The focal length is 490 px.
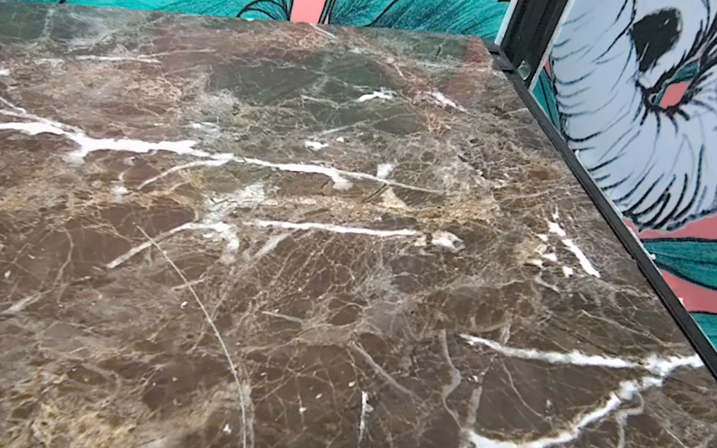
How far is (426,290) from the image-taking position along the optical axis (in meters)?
0.23

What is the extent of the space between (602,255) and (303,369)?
6.92 inches

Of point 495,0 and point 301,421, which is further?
point 495,0

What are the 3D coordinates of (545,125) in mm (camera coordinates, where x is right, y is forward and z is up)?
(140, 385, 66)

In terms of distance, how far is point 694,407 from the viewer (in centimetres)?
21.1

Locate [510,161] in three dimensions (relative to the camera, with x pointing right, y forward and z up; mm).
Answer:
(93, 315, 34)

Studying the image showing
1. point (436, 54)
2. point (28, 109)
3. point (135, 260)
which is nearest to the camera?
point (135, 260)

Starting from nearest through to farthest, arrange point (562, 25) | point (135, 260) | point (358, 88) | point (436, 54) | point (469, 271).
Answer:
1. point (135, 260)
2. point (469, 271)
3. point (358, 88)
4. point (436, 54)
5. point (562, 25)

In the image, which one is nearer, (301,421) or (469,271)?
(301,421)

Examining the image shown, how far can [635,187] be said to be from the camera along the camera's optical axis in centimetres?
37.1

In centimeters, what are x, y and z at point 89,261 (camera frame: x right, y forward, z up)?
(-11.5, 20.7, -1.6)

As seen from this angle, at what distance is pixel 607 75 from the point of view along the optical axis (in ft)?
1.33

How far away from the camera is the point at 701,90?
0.33 metres

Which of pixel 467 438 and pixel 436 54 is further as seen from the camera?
pixel 436 54

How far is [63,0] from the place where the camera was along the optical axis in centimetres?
38.5

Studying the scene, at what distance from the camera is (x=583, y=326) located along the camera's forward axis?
9.14 inches

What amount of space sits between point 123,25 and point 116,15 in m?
0.01

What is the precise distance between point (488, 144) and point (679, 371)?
16.2 cm

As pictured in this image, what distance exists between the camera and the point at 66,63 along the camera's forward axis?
0.30 meters

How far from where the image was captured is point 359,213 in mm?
258

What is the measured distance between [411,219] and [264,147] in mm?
91

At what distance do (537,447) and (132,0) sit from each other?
0.40 meters

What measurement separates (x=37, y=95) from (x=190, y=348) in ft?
0.59
